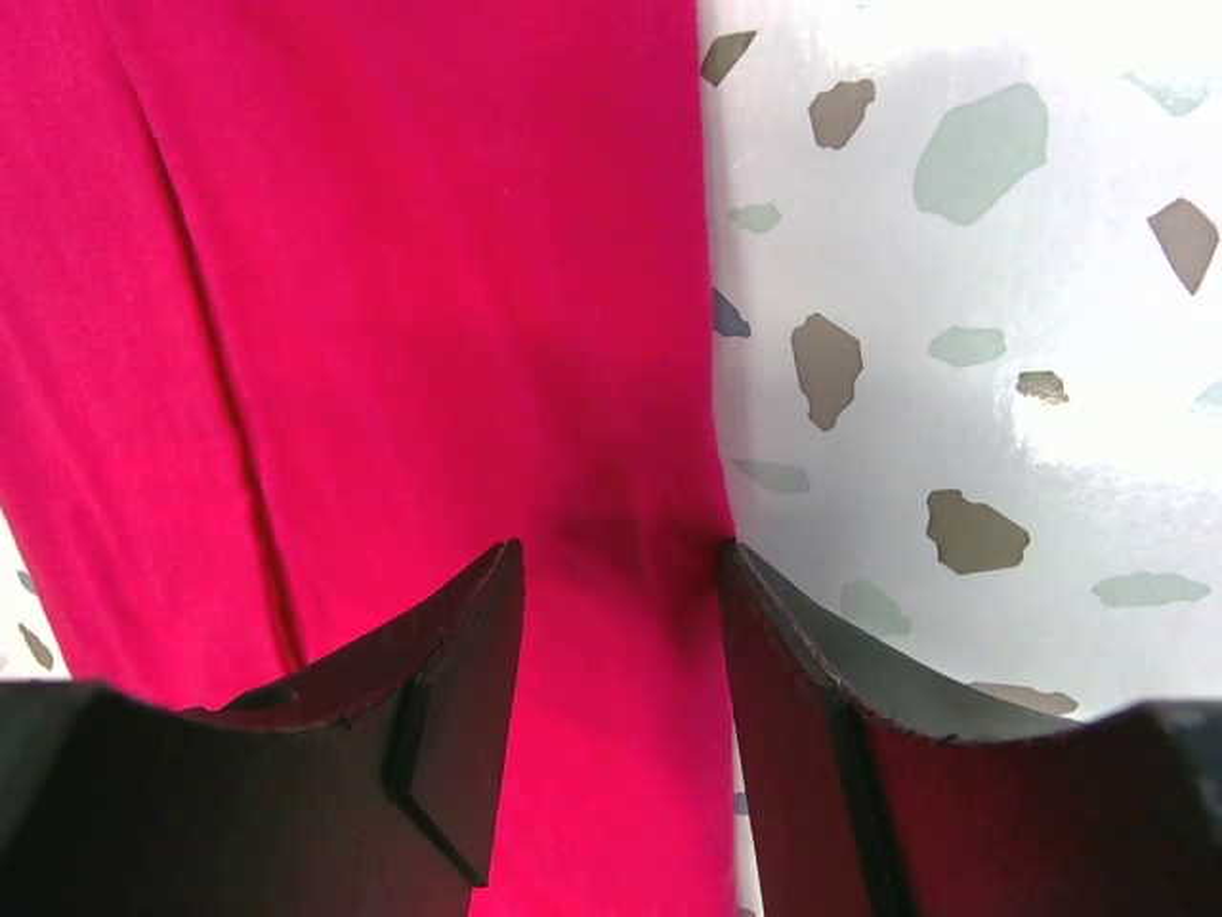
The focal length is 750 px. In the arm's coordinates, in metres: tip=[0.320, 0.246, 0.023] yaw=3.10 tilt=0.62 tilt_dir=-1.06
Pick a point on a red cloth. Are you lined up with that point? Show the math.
Red cloth: pixel (354, 316)
Where the gripper would land if lowered straight down: (633, 543)
Offset right in the picture ≈ -0.061 m
Offset up in the picture ≈ 0.044 m
Picture right, in the arm's axes = (cos(yaw), sin(yaw)) = (cos(3.10), sin(3.10)) = (-0.999, 0.042)
Picture up, in the arm's axes = (-sin(yaw), cos(yaw)) = (-0.042, -0.999)
Move = offset right × picture right + offset up × picture up = -0.061 × (-0.999, 0.042) + 0.044 × (-0.042, -0.999) = (0.059, -0.047) m
New position = tip + move = (0.320, 0.246) + (0.059, -0.047) = (0.379, 0.199) m
Length of the move = √(0.059² + (-0.047)²) = 0.075 m
Lined up (within 0.02 m)? 0.075 ≥ 0.02, so no
